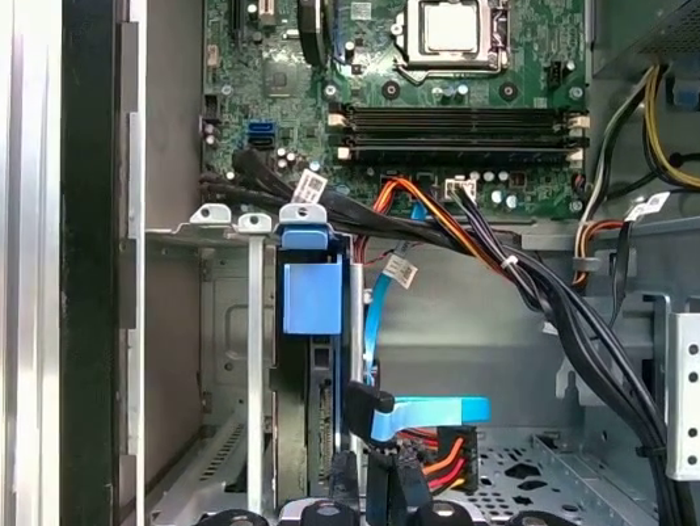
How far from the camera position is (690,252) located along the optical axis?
0.752 feet

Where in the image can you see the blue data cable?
(430, 412)

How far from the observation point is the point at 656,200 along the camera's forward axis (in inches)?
10.19

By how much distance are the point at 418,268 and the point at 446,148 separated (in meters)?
0.085

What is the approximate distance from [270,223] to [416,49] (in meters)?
0.196

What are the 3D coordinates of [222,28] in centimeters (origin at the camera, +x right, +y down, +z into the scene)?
(-8.2, -15.1, 33.3)

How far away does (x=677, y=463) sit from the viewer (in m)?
0.186

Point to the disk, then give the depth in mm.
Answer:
(321, 409), 197 mm

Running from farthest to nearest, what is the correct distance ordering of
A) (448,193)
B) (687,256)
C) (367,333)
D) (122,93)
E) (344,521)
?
(448,193) → (367,333) → (687,256) → (122,93) → (344,521)

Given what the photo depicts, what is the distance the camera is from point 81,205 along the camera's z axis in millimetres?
174

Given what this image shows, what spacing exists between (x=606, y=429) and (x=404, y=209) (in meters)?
0.181

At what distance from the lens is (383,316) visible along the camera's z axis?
0.349 metres

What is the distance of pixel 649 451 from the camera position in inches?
8.48

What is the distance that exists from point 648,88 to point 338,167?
0.196 m

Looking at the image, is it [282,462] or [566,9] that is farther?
[566,9]

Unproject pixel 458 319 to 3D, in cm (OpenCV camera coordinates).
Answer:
(7.3, 3.8, 34.9)

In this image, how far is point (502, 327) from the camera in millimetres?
349

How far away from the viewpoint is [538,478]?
0.289 m

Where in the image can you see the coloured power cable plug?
[448, 454]

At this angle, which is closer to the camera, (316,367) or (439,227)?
(316,367)
